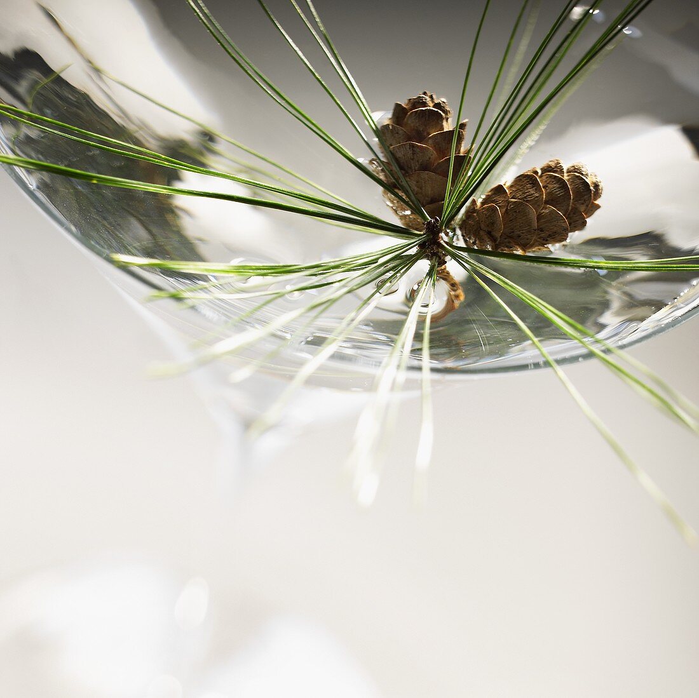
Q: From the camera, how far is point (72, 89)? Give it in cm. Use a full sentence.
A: The camera is separated from point (72, 89) by 19.9 cm.
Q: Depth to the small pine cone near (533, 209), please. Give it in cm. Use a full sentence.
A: Relative to the camera, the small pine cone near (533, 209) sits at a depth of 19.0 cm.
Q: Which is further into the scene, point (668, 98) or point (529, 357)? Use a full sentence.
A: Of point (668, 98) and point (529, 357), the one sitting further away is point (668, 98).
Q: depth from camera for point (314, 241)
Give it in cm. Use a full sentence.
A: Along the camera's viewing axis, point (314, 241) is 22.2 cm out.
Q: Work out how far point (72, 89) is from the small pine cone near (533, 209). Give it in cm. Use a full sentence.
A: The direct distance between point (72, 89) and the small pine cone near (533, 209) works out to 8.6 cm.
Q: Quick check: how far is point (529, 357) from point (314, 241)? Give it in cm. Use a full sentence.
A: Measured point to point, point (529, 357) and point (314, 241) are 5.5 cm apart.
